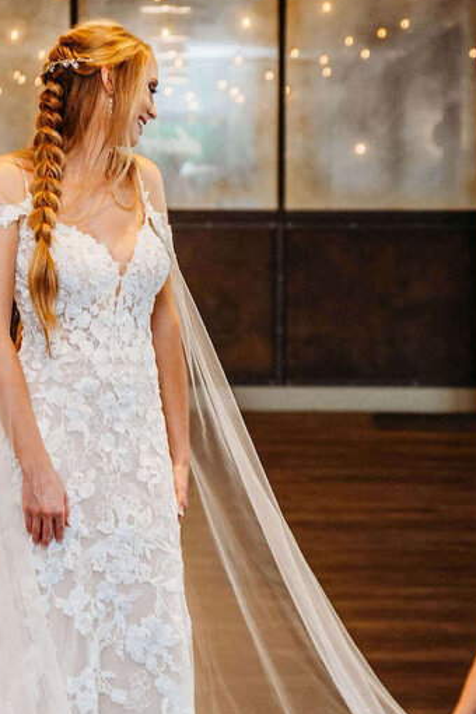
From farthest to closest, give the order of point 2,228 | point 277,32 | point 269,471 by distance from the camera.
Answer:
point 277,32 → point 269,471 → point 2,228

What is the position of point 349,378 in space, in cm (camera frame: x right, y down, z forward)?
(77, 15, 1268)

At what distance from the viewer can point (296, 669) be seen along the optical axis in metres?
3.56

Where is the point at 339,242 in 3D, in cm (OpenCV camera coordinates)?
(70, -79, 1264)

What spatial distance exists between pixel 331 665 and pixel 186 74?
9.36 metres

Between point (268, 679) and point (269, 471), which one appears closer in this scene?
point (268, 679)

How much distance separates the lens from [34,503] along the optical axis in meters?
3.11

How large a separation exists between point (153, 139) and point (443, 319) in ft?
7.75

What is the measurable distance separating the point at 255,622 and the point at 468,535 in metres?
4.13

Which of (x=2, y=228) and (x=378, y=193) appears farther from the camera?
(x=378, y=193)

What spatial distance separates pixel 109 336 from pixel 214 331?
9.52 metres

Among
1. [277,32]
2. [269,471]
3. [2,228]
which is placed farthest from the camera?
[277,32]

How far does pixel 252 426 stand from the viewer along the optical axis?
11844mm

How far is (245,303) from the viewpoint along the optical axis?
12.7 m

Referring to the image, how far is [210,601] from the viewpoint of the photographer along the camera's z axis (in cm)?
352

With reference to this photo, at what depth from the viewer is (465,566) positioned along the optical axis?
6.86 m

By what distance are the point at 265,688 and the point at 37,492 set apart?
765mm

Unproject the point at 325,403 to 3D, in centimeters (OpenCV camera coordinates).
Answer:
(61, 33, 1270)

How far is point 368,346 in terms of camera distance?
1268 centimetres

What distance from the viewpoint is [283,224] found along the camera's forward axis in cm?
1261

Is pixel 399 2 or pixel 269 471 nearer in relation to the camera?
pixel 269 471

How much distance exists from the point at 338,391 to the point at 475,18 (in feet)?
8.90

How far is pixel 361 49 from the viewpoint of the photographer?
12.5 m
